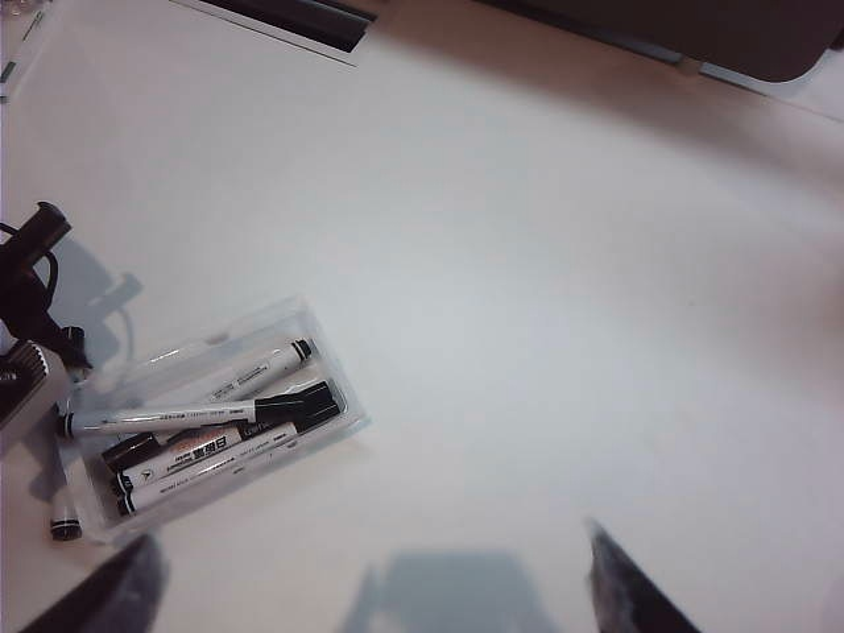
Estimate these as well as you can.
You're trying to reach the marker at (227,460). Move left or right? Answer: left
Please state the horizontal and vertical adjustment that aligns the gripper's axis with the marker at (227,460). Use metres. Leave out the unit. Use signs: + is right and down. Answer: (-0.127, 0.204)
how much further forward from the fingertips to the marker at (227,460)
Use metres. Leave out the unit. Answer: 0.220
